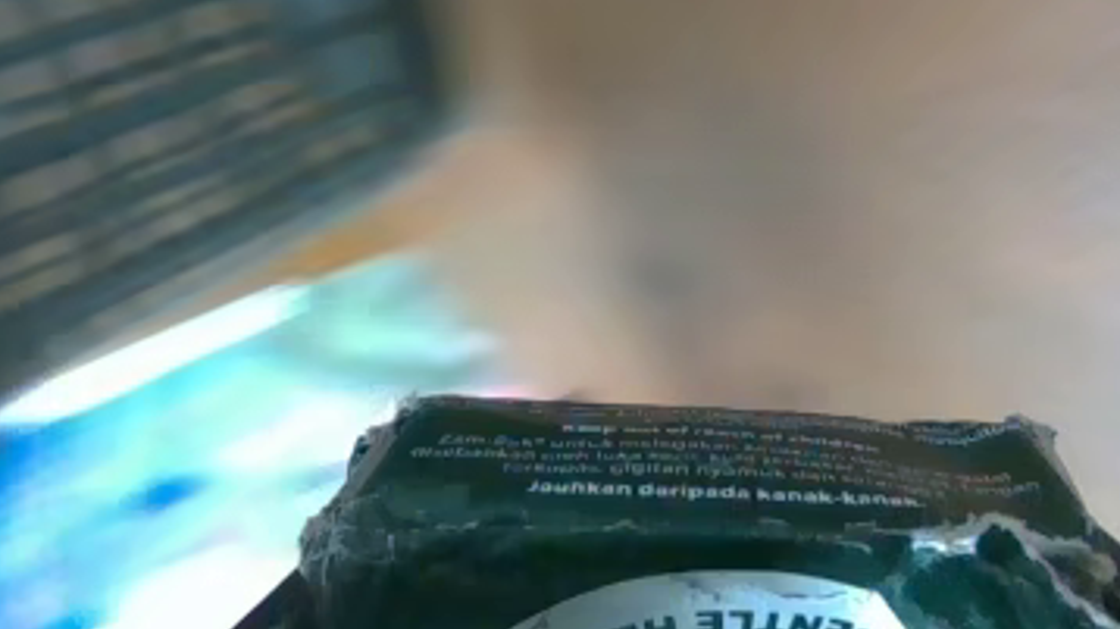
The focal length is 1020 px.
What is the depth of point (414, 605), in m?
0.07
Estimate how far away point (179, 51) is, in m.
0.41
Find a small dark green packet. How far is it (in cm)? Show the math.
Location: (674, 605)
Opposite edges: (317, 603), (1102, 603)
Size in pixels = 1102 - 317 = 785 px
Physical size: about 5.7 cm
Distance = focal length * physical size / size in pixels = 1020 * 5.7 / 785 = 7.4 cm
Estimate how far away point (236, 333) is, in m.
0.91
